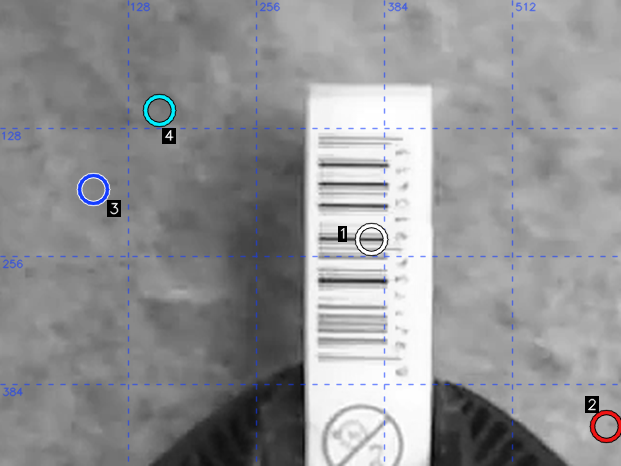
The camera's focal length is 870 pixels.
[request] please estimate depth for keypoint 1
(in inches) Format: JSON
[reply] {"value_in": 4.2}
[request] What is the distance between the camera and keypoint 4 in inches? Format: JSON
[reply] {"value_in": 5.1}
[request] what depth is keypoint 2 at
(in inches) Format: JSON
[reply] {"value_in": 5.2}
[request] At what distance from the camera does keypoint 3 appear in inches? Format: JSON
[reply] {"value_in": 5.2}
